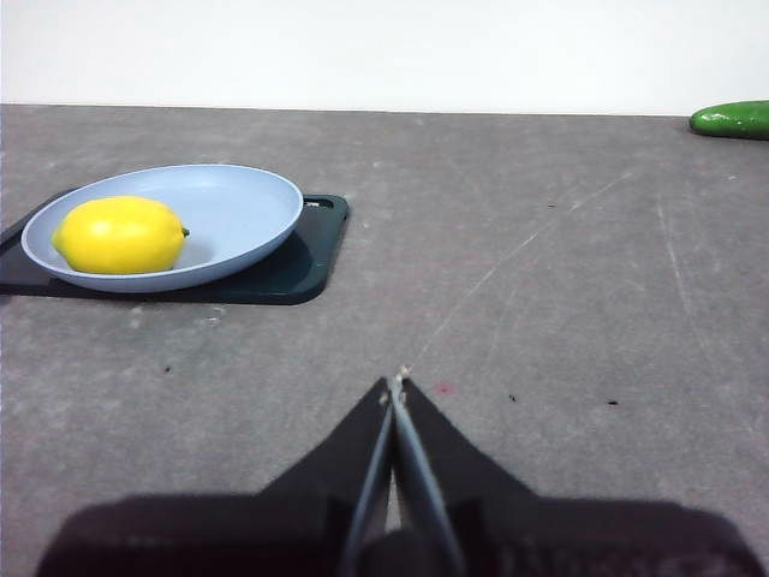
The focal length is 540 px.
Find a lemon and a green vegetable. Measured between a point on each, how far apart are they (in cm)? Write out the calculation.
Lemon: pixel (115, 235), depth ≈ 33.7 cm
Green vegetable: pixel (735, 119), depth ≈ 61.7 cm
Gap in the image plane ≈ 58.2 cm
Depth gap = 61.7 − 33.7 = 28.0 cm
Total distance = √(gap in the image plane² + depth gap²) = √(58.2² + 28.0²) = 64.6 cm
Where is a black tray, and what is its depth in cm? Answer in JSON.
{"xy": [292, 275], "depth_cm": 38.3}
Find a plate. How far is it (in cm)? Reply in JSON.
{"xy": [238, 210], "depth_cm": 45.8}
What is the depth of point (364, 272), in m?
0.398
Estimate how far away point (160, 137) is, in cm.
64.3
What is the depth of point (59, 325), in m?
0.346
